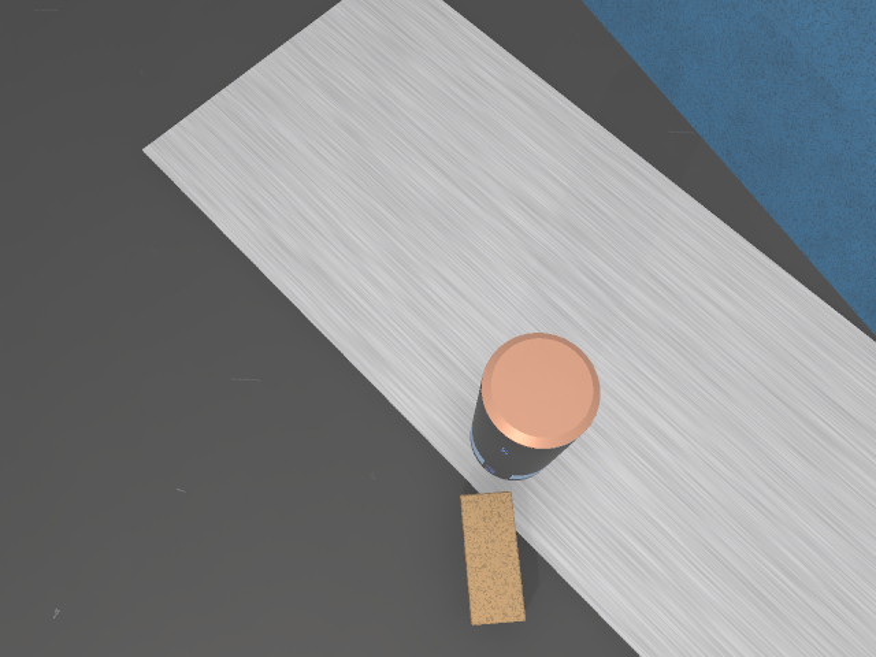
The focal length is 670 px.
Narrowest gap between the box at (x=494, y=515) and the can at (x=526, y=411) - 0.7 cm
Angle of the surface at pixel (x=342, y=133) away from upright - 90 degrees
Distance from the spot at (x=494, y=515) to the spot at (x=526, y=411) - 12.4 cm
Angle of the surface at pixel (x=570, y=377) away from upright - 90 degrees
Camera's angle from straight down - 19 degrees
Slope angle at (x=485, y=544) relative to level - 0 degrees
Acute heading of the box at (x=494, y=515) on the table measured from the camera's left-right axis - 86 degrees
